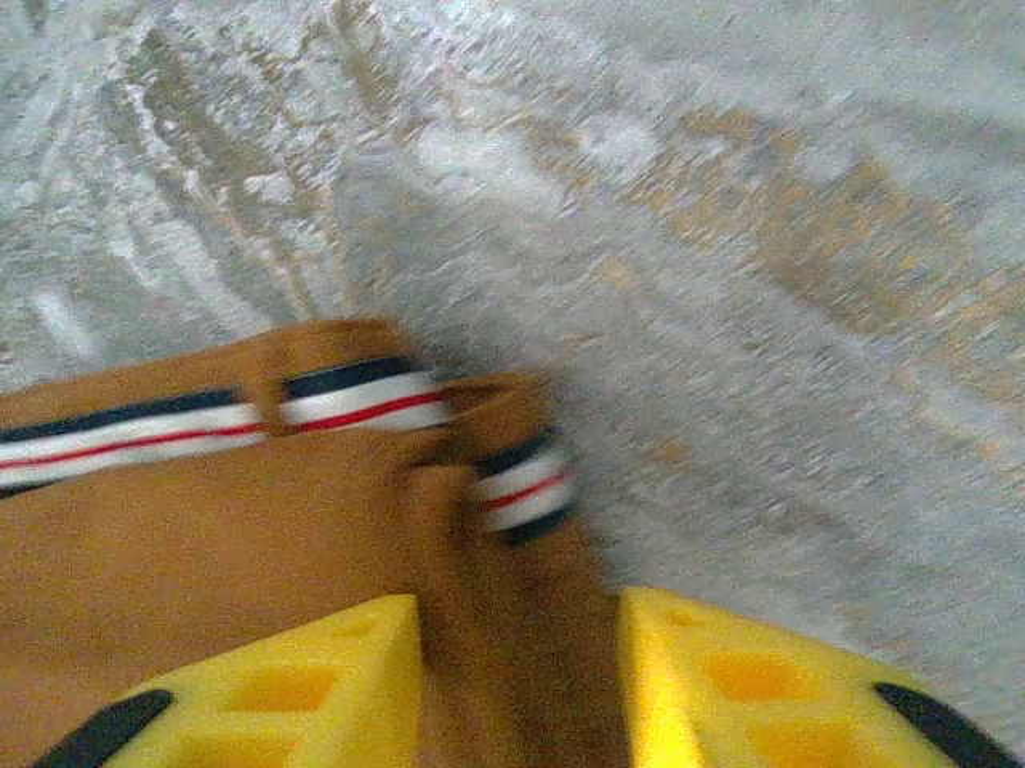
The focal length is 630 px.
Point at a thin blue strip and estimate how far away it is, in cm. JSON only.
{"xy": [343, 376], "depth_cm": 13.2}
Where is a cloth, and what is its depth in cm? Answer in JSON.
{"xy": [212, 500], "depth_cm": 14.0}
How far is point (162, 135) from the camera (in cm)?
17.8
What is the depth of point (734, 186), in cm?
12.1
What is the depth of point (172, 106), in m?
0.175
